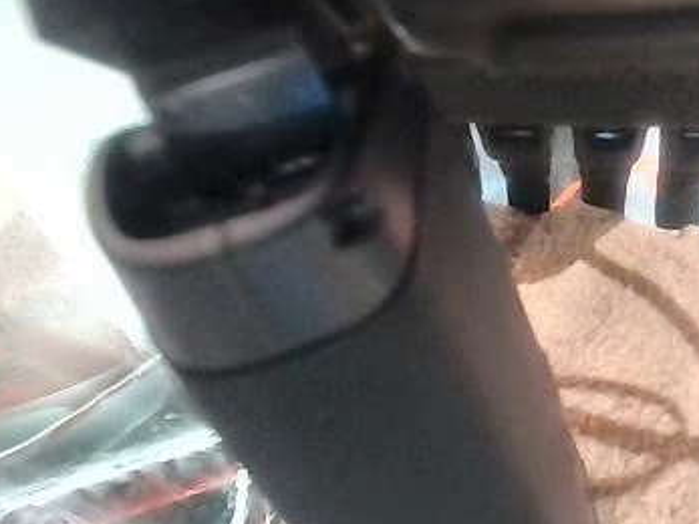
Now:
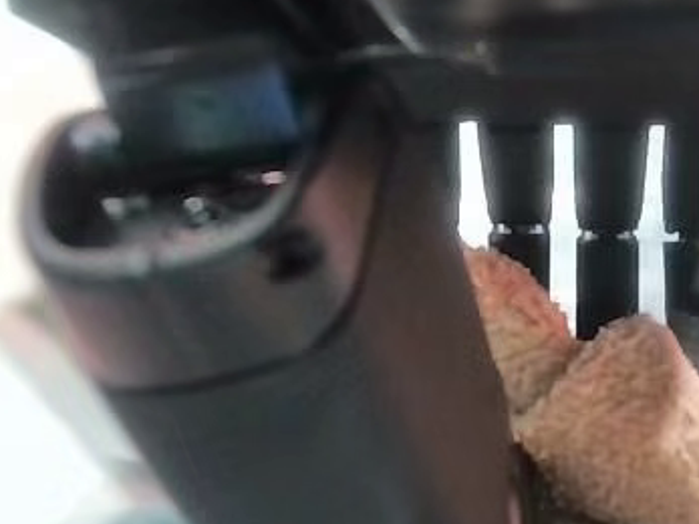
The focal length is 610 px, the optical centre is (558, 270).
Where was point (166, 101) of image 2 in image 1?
moved
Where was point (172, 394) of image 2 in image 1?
on the gripper
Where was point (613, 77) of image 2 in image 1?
on the gripper
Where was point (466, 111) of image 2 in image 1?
on the gripper
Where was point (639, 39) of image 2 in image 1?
on the gripper
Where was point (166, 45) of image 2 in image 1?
on the gripper
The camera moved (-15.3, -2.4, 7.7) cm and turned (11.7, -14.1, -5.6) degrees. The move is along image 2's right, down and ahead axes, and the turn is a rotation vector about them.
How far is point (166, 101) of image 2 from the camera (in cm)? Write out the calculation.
In image 1: it moved, so can't triangulate
Depth ≈ 5.3 cm
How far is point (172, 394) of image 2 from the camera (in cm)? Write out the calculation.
In image 1: it moves with the camera, so can't triangulate
Depth ≈ 5.5 cm
